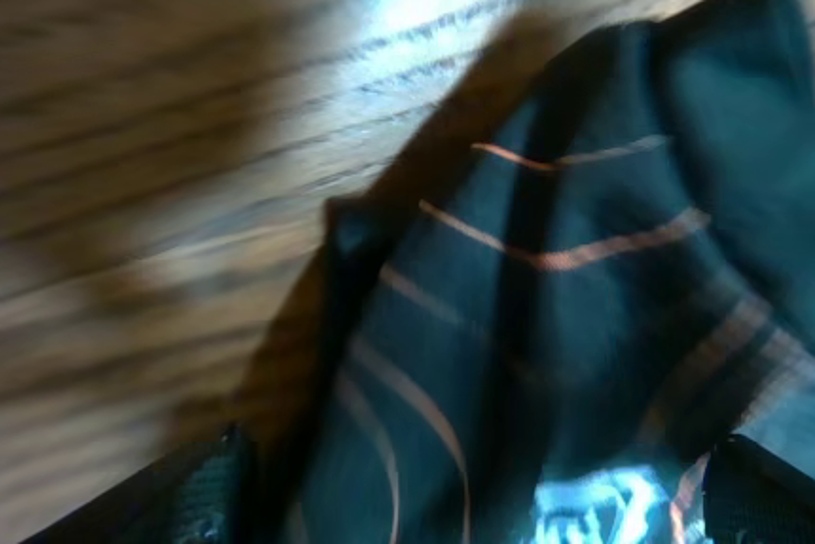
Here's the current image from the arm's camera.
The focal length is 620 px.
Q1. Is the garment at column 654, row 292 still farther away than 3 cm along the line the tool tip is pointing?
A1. No.

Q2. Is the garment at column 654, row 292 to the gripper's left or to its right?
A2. Pretty sure it's right.

